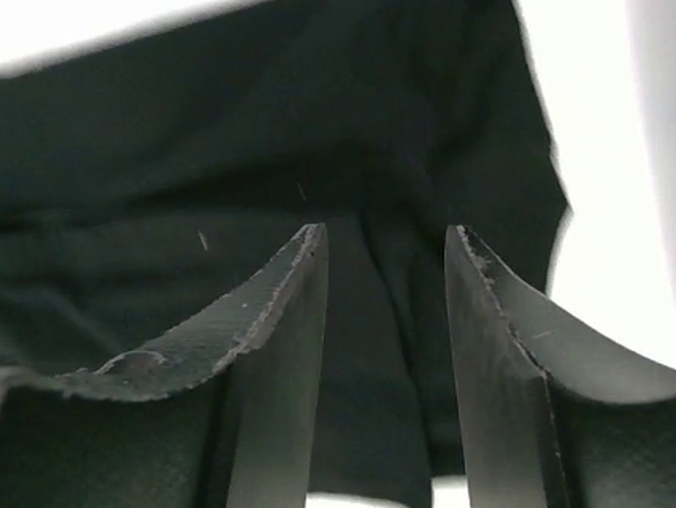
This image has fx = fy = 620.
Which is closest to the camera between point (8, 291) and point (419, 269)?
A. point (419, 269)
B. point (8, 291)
A
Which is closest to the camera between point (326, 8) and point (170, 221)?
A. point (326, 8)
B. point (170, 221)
A
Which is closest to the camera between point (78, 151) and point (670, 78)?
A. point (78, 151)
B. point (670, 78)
B
